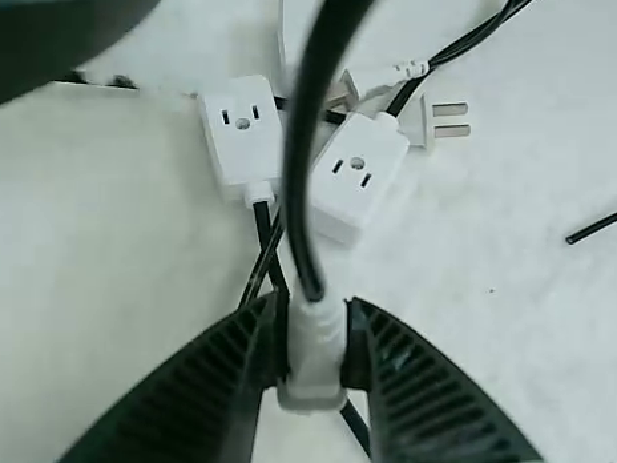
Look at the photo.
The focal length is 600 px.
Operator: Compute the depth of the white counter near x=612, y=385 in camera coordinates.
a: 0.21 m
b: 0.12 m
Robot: a
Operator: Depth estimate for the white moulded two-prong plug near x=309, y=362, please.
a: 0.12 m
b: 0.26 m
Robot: a
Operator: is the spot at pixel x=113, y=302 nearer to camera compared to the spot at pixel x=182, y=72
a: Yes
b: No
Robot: a
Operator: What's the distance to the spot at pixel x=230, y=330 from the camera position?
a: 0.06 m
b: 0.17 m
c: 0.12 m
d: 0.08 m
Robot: c
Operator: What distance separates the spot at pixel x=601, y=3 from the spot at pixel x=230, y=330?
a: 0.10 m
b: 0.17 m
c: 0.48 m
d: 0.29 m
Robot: d
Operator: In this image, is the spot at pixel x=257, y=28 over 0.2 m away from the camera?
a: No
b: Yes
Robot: b
